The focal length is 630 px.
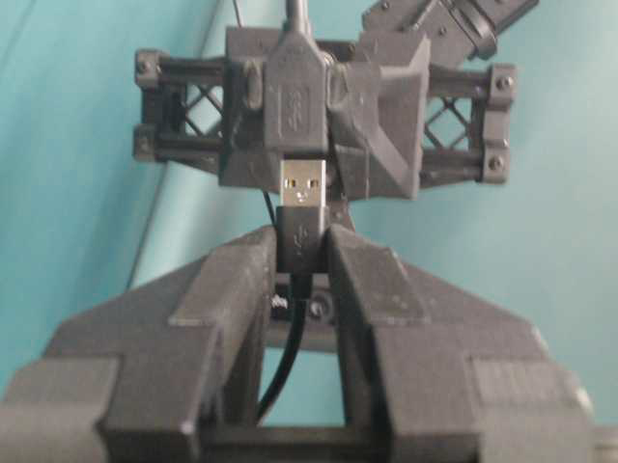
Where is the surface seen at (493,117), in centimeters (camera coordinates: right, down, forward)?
(9.0, -5.9, 29.9)

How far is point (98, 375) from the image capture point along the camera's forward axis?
72mm

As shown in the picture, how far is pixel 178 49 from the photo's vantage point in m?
0.59

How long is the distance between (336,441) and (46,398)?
0.107 feet

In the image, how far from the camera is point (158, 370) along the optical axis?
2.90 inches

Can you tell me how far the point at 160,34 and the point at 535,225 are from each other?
0.41 m

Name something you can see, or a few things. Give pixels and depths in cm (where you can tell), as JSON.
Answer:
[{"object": "USB", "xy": [304, 204], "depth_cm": 16.0}, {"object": "socket", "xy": [294, 99]}]

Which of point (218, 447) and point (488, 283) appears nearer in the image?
point (218, 447)

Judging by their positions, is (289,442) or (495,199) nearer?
(289,442)

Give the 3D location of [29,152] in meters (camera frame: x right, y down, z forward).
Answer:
(-0.165, -0.053, 0.376)

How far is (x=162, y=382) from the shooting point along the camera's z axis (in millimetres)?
71

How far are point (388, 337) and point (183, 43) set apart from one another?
0.57 m

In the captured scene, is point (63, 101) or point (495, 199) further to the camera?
point (495, 199)

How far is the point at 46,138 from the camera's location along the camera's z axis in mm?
392

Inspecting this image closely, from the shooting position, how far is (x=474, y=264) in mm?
650

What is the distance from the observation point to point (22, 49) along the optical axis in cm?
33.6

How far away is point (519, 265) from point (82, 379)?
62.4cm

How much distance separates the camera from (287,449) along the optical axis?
7.2cm
